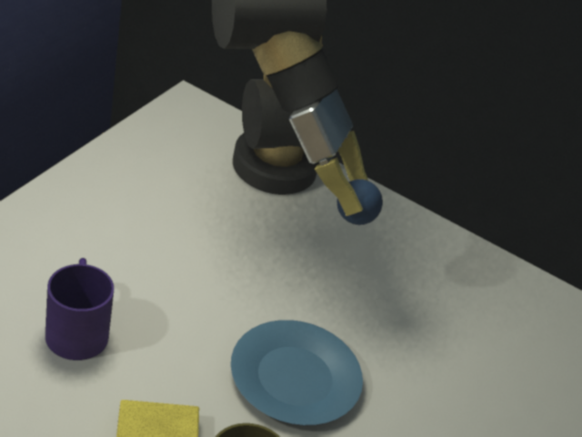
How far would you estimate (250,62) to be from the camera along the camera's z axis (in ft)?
10.143

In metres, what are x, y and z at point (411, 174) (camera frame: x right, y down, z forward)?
(0.334, -0.122, 2.821)

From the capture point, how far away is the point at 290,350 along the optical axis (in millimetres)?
1287

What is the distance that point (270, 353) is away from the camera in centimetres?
127.6

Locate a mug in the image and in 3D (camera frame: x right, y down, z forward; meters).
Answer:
[76,325], at (-0.247, 0.123, 1.174)

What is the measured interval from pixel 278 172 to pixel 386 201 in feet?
0.586

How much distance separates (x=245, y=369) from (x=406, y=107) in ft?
6.373

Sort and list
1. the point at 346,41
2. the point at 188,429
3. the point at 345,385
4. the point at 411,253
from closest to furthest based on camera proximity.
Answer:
the point at 188,429, the point at 345,385, the point at 411,253, the point at 346,41

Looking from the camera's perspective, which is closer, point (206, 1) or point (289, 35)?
point (289, 35)

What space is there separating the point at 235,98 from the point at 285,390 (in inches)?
70.48

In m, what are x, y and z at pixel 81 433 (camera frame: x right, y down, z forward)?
(-0.235, 0.241, 1.139)

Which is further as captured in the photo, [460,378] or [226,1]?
[460,378]

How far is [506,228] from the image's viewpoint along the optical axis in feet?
8.931

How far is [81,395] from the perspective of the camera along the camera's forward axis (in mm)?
1178

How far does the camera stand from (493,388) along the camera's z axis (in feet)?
4.297

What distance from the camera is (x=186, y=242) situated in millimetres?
1404

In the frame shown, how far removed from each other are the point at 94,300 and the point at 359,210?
0.343 m

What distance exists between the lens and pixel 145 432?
1126mm
